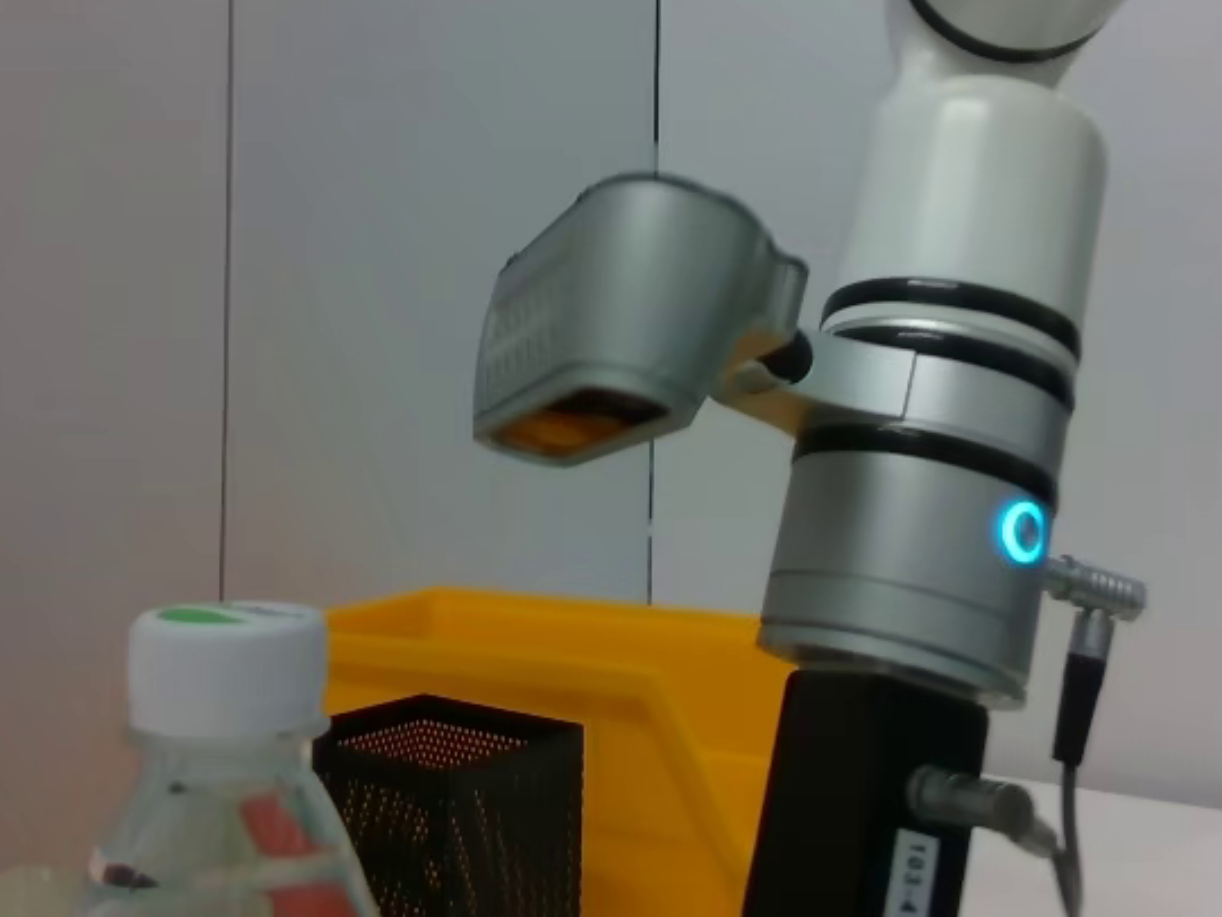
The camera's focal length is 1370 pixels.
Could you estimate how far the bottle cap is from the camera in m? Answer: 0.223 m
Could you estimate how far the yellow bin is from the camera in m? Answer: 0.491 m
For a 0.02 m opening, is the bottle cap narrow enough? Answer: nope
